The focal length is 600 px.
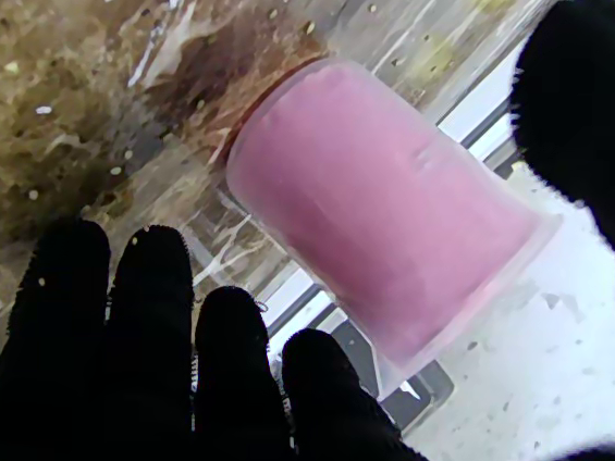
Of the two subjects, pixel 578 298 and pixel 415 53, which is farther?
pixel 578 298

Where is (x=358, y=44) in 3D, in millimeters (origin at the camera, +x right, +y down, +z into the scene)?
(17, -64, 199)

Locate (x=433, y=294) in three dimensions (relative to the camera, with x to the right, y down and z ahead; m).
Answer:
(0.030, 0.015, 0.151)

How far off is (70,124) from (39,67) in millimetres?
20

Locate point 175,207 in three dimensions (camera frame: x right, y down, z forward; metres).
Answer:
(-0.042, -0.008, 0.187)

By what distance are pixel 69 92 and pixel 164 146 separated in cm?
4.5

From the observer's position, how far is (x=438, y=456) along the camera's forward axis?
0.511 m

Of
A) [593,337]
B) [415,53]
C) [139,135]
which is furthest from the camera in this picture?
[593,337]

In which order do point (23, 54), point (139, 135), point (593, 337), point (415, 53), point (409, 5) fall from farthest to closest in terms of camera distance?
point (593, 337) > point (415, 53) > point (409, 5) > point (139, 135) > point (23, 54)

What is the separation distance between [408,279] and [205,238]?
10.3cm

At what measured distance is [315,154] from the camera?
0.532ft

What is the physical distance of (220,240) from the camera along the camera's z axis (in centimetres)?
25.0

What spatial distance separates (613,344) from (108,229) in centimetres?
44.5

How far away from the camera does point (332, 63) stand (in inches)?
6.84

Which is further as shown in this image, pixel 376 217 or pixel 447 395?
pixel 447 395

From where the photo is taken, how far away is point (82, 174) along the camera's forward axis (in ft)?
0.433

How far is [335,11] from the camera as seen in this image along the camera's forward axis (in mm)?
168

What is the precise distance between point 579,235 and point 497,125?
0.358 ft

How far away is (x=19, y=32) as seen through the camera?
8.8cm

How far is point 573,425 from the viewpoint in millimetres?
489

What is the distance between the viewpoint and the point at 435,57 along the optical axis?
287mm

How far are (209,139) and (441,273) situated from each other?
74 mm
